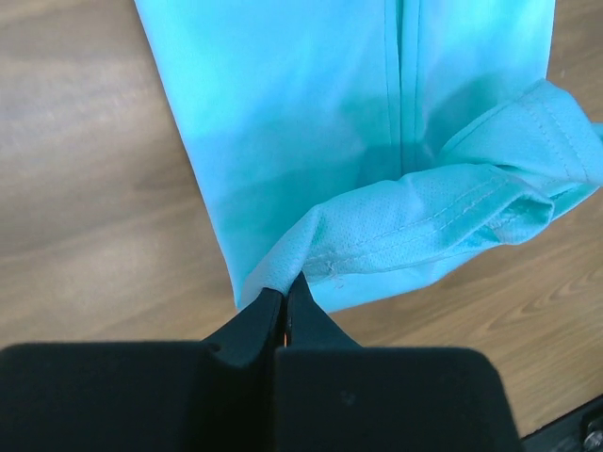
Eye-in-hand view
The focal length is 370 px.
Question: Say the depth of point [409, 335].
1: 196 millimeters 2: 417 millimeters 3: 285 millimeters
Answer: 3

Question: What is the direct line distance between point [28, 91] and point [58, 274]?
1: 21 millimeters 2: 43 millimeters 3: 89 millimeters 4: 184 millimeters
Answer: 3

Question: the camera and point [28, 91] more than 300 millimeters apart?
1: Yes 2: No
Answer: 2

